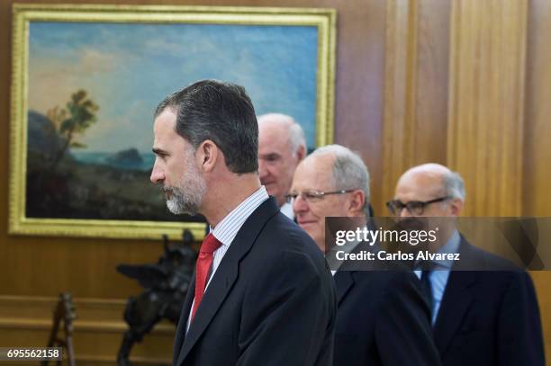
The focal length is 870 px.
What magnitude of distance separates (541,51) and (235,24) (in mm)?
2414

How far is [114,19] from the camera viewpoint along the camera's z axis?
7.21 metres

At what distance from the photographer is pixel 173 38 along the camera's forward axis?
720 centimetres

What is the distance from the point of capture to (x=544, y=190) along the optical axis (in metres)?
6.46

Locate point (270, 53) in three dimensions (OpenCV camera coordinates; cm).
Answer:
(-4, -106, 712)

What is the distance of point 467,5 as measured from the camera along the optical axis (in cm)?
664

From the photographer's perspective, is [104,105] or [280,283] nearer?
[280,283]

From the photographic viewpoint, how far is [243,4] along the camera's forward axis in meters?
7.17

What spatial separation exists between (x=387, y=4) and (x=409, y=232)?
3.99 m

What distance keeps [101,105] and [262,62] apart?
1398 millimetres

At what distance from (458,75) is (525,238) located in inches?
137

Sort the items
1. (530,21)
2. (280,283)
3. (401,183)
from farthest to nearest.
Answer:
1. (530,21)
2. (401,183)
3. (280,283)

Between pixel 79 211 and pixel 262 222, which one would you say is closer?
pixel 262 222

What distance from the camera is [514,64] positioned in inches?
257

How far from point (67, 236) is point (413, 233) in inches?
177

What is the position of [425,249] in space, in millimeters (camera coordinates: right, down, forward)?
(589, 262, 3424)

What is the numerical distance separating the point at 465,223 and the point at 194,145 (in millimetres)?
2745

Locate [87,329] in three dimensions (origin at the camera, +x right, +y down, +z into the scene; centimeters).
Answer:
(-154, 120, 716)

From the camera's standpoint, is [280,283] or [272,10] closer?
[280,283]

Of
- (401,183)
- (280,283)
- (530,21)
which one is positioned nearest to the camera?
(280,283)

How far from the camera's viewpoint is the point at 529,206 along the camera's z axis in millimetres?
6492

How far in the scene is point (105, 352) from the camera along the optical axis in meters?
7.20

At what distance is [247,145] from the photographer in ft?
7.13
